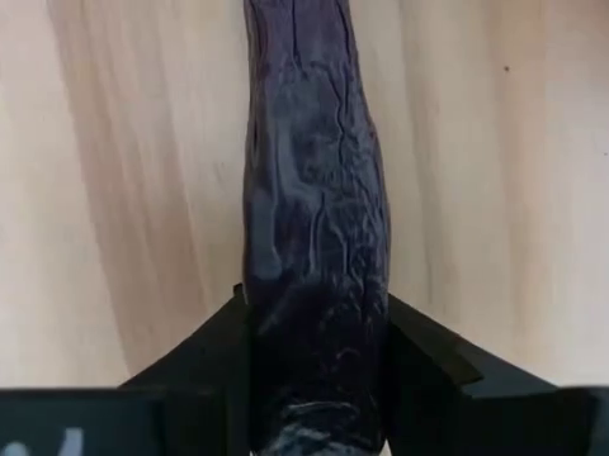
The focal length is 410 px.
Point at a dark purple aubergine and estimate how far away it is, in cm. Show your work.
Position in the image: (314, 196)
Endpoints: (245, 227), (388, 227)
Span in pixels = 388 − 245 = 143 px
True span ≈ 2.6 cm
Distance = focal length × true span / span in pixels = 410 × 2.6 / 143 = 7.5 cm
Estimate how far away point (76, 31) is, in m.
0.11
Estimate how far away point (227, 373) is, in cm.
6.3
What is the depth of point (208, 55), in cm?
10.6
